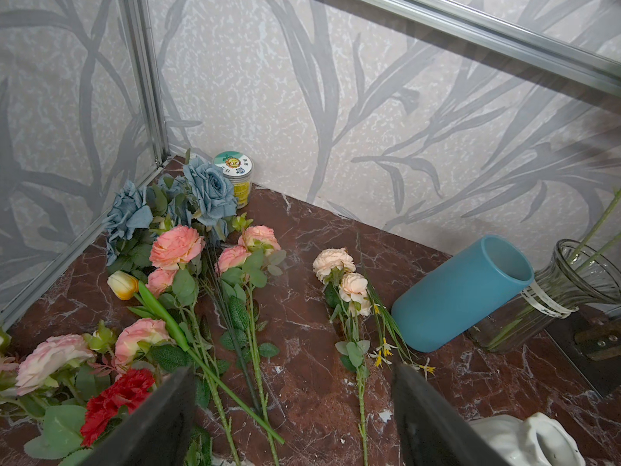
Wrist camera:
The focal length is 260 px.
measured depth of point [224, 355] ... 38.7cm.
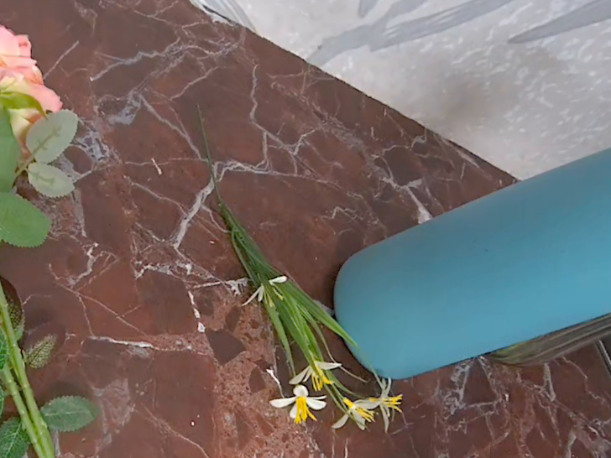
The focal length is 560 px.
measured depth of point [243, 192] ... 44.8cm.
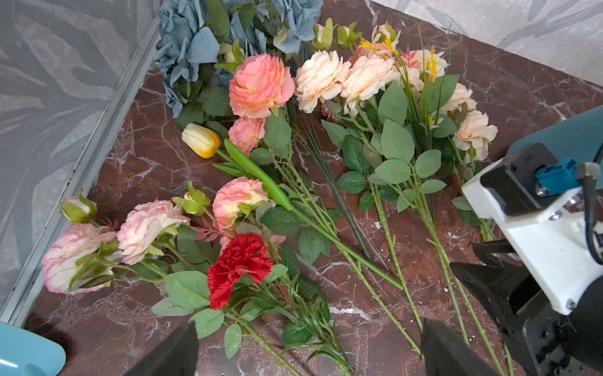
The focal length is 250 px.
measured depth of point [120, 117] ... 36.0cm.
